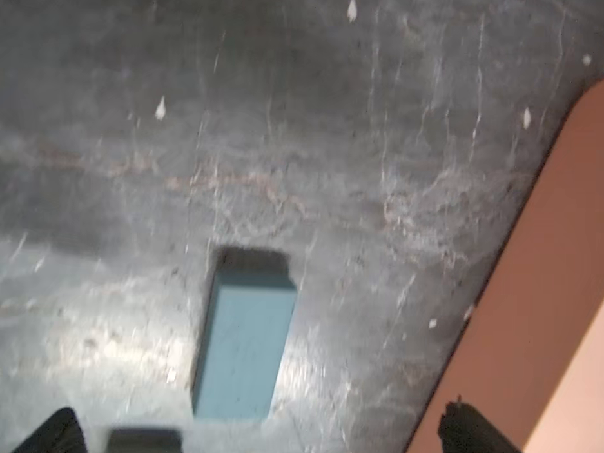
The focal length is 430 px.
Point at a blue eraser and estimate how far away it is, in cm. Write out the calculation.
Pixel: (250, 297)
Edges: (231, 418), (258, 271)
Span in pixels = √((258 - 231)² + (418 - 271)²) = 149 px
Real span ≈ 4.5 cm
Distance from the camera = focal length × real span / span in pixels = 430 × 4.5 / 149 = 13.0 cm
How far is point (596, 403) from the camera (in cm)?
19.4
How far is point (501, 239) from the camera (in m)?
0.15
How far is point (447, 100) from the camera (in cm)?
13.2
